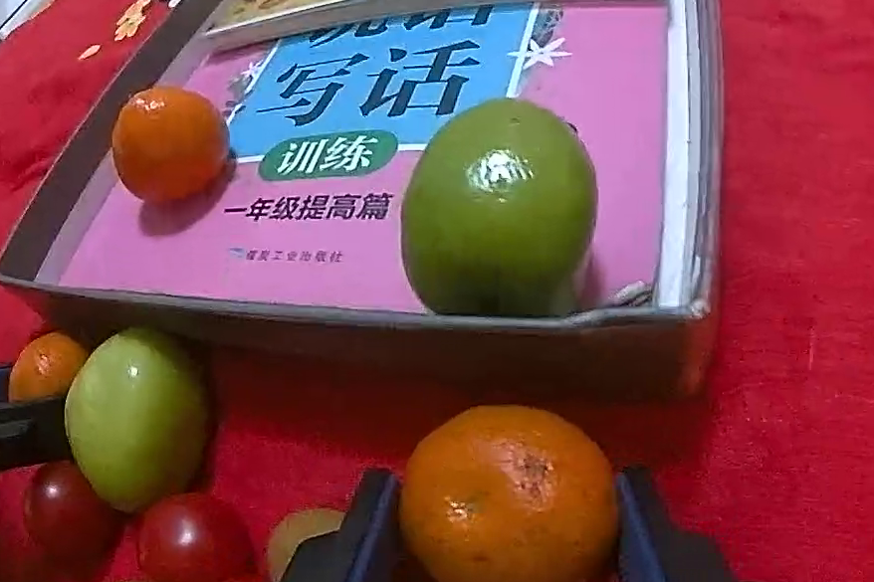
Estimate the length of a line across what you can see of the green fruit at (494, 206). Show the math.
Real size ~ 3.7 cm
Edge pixels: (403, 203), (595, 210)
Size in pixels = sqrt((595 - 403)**2 + (210 - 203)**2) = 192 px
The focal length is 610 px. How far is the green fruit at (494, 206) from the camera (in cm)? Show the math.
Depth = focal length * real size / size in pixels = 610 * 3.7 / 192 = 11.8 cm
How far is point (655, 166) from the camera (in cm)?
15.6
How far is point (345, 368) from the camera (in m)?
0.142
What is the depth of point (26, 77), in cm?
30.5
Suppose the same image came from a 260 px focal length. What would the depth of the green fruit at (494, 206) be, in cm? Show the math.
Depth = focal length * real size / size in pixels = 260 * 3.7 / 192 = 5.0 cm
